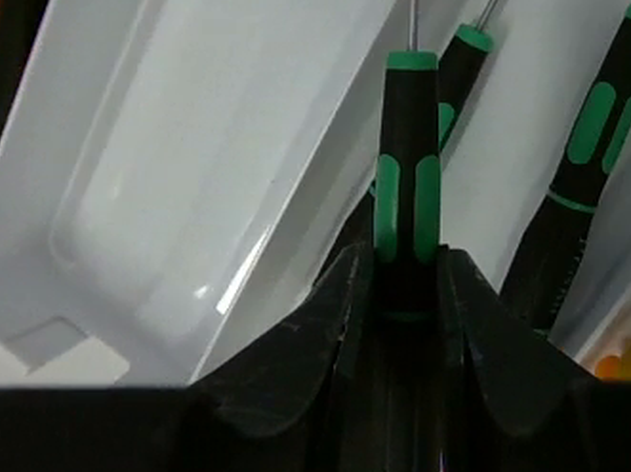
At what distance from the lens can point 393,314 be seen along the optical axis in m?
0.143

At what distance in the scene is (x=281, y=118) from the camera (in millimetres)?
219

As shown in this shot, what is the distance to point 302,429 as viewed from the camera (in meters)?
0.064

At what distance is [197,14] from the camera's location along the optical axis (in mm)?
220

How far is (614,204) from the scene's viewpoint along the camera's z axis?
0.187 meters

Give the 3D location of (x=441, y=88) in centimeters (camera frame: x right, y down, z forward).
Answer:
(3.2, -3.8, 18.9)

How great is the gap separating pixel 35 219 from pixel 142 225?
35 mm

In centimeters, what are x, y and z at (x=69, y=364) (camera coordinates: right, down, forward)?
(-7.7, 4.0, 25.3)

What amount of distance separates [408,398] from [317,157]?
78mm

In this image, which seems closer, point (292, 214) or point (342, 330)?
point (342, 330)

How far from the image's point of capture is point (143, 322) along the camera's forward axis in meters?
0.262

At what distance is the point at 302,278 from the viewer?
0.233 m

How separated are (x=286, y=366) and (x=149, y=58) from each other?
16.5cm

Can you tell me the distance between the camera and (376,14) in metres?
0.198

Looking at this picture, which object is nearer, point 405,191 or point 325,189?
point 405,191

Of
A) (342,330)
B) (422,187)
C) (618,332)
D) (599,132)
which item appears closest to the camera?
(342,330)

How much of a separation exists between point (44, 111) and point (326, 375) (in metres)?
0.165
